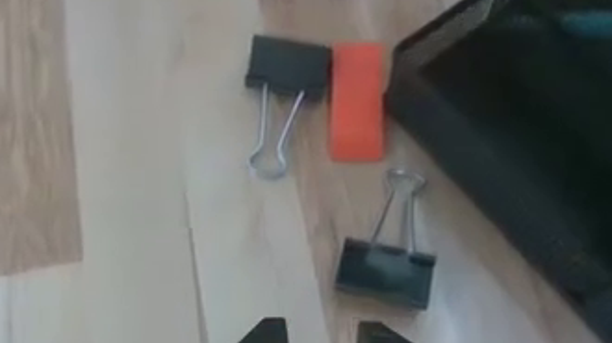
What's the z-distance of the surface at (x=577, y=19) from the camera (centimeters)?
21.5
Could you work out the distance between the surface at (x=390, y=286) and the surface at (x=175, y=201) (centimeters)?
9.0
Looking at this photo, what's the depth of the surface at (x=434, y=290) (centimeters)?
22.0
